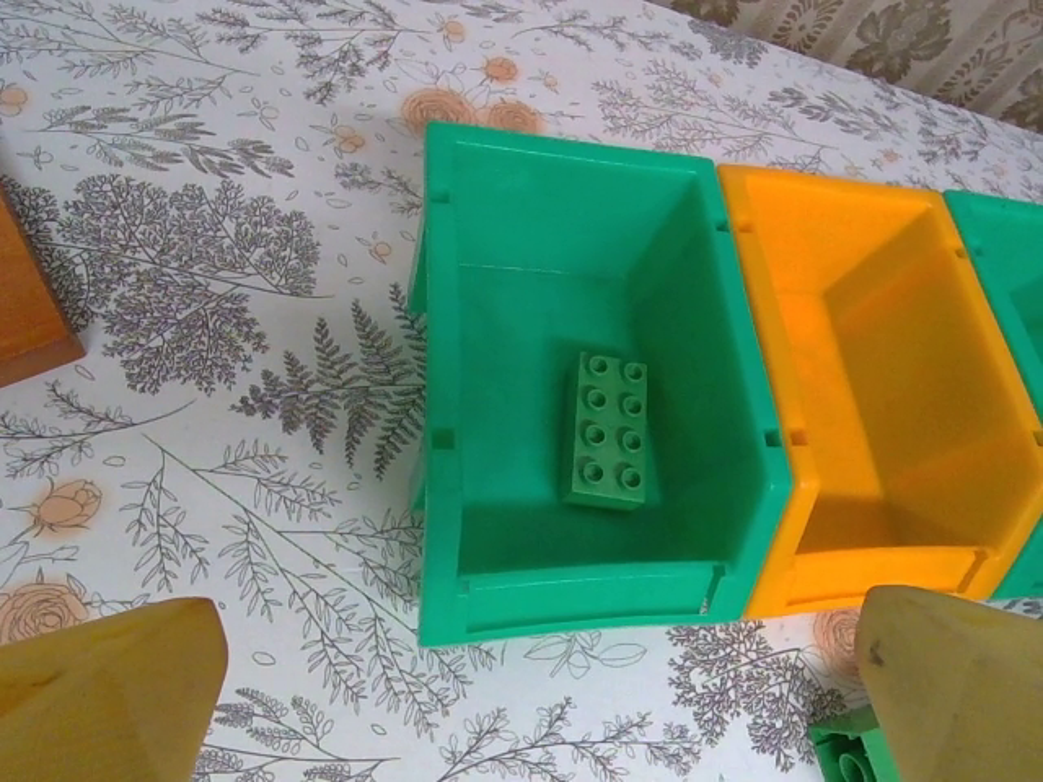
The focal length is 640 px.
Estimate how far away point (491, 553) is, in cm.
25.4
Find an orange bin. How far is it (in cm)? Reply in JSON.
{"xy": [893, 359], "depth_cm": 31.3}
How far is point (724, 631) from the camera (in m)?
0.27
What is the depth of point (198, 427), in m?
0.25
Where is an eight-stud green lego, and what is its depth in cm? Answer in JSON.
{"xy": [605, 429], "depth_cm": 26.6}
